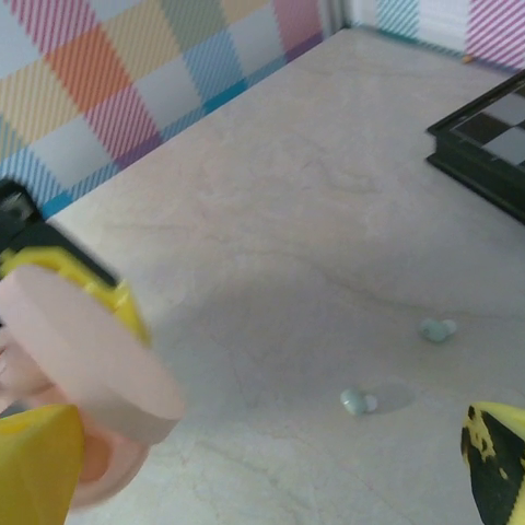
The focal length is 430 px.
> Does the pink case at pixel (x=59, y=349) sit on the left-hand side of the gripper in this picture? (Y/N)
Y
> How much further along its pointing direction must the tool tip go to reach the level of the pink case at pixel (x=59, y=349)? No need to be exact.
Roughly 0.01 m.
